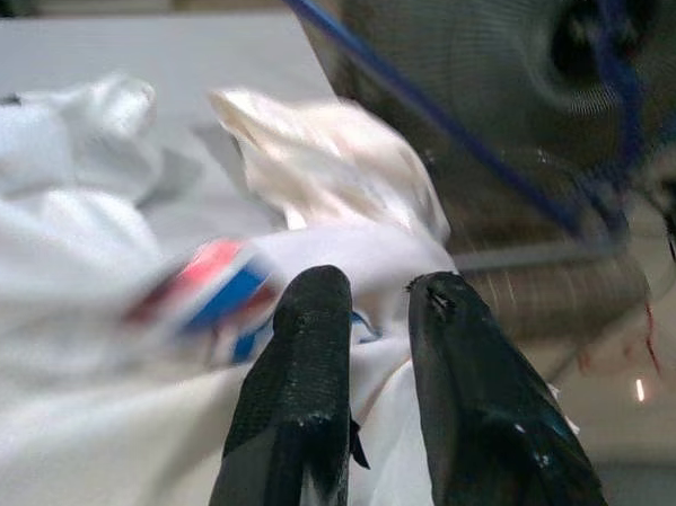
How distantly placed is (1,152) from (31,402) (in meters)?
0.10

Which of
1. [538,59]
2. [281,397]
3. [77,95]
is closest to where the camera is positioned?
[281,397]

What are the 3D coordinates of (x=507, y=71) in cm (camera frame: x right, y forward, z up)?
(17.8, 47.7, 19.0)

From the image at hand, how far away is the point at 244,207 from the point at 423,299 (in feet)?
0.58

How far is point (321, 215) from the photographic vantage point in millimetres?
227

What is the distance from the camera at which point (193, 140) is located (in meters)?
0.28

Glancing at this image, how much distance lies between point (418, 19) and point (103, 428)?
0.46 meters

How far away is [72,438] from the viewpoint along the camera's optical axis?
11.3 cm

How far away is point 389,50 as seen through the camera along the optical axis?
0.47 metres

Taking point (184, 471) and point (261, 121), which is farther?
point (261, 121)

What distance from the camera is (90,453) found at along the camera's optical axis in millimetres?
113

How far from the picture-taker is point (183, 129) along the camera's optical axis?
287 millimetres

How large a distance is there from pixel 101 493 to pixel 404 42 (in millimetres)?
467

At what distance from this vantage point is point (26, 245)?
0.12 m

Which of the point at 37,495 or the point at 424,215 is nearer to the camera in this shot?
the point at 37,495

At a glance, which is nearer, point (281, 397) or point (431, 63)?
point (281, 397)

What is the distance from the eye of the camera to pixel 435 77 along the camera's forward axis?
1.580ft

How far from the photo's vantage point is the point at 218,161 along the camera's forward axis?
0.881ft

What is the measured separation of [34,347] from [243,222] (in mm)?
130

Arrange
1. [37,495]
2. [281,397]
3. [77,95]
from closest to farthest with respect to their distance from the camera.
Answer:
[281,397] → [37,495] → [77,95]

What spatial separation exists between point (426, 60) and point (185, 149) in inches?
11.88

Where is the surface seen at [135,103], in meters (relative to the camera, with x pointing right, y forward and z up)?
(-0.102, 0.231, 0.076)

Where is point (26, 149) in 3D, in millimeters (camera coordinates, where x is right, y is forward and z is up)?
(-117, 170, 39)
